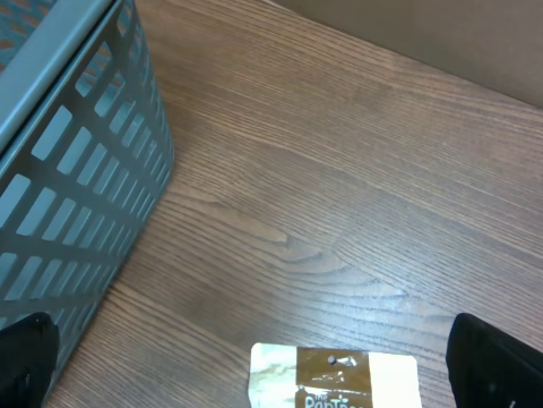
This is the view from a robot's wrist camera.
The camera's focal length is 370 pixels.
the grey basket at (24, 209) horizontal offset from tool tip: 10.1 cm left
